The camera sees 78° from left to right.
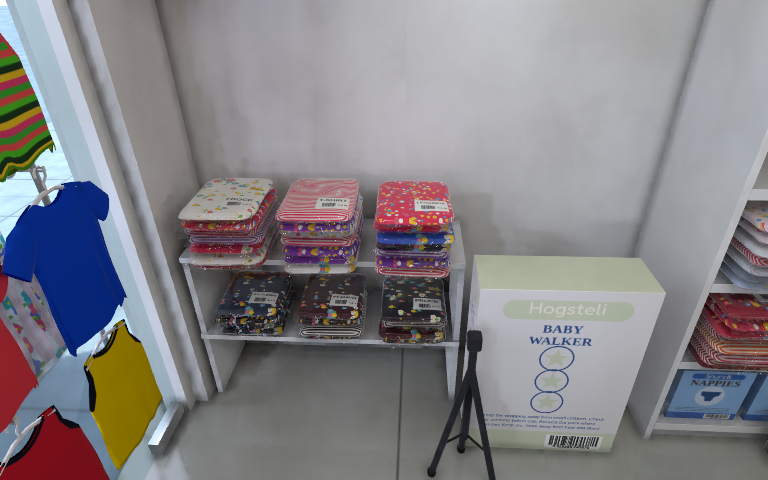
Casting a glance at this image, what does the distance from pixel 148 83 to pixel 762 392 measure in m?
2.095

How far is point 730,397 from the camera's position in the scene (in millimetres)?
1530

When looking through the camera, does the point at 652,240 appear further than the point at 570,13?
Yes

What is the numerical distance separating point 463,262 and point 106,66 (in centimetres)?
108.8

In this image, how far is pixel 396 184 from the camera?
1483mm

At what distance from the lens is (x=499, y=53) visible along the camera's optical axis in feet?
4.576

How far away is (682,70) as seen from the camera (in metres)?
1.387

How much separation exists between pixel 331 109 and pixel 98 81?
63.5 cm

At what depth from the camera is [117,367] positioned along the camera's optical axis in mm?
1285

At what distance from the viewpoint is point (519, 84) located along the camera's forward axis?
4.711 ft

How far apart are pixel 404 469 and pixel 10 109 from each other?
1415 mm

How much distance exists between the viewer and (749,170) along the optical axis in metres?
1.124

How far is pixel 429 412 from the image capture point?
1729 millimetres

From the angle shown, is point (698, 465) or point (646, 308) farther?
point (698, 465)

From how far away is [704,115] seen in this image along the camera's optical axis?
130.3 centimetres

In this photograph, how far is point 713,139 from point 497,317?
2.429 ft

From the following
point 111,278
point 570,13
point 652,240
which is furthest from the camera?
point 652,240

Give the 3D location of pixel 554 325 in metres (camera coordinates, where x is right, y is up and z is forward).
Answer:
(0.472, -0.237, 1.317)

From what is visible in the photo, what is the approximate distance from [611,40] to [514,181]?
491 mm

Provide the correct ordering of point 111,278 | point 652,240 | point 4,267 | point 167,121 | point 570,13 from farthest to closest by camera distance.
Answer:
1. point 652,240
2. point 167,121
3. point 570,13
4. point 111,278
5. point 4,267

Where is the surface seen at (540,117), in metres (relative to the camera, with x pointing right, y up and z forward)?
(0.488, 0.382, 1.483)

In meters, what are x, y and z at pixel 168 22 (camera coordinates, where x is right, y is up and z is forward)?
(-0.638, 0.644, 1.409)

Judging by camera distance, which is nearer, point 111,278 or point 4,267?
point 4,267
